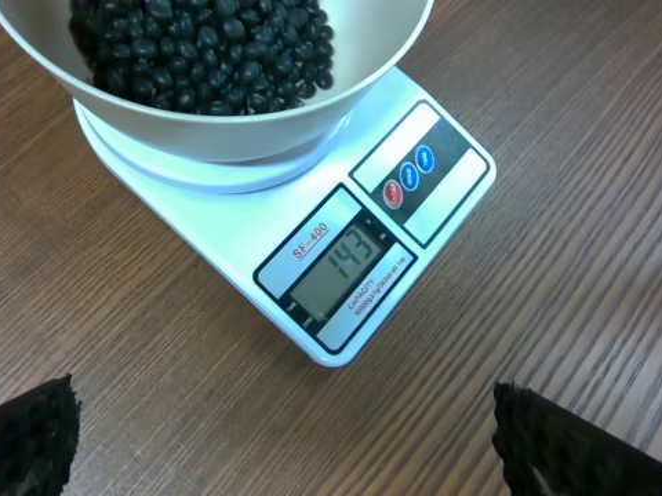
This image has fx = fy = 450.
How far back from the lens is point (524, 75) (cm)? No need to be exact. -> I'd say 31cm.
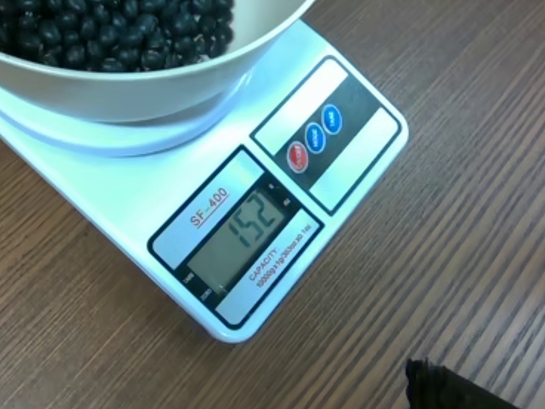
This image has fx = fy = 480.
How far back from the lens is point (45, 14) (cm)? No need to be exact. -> I'd say 19cm.
